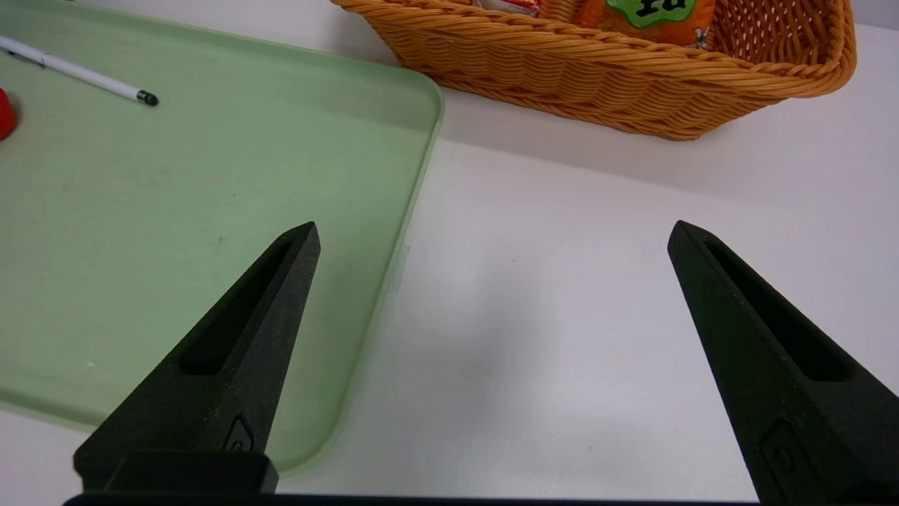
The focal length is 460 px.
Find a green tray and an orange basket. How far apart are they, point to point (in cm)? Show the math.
Green tray: at (151, 194), depth ≈ 28.7 cm
Orange basket: at (635, 85), depth ≈ 26.4 cm
Offset in the image plane ≈ 30.4 cm
Depth offset = 28.7 − 26.4 = 2.3 cm
Straight-line distance = √(offset in the image plane² + depth offset²) = √(30.4² + 2.3²) = 30.5 cm
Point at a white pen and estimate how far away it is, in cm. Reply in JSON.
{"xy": [54, 60], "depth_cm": 32.3}
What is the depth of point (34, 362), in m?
0.242
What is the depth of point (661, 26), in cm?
30.4
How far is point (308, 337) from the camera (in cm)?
25.2
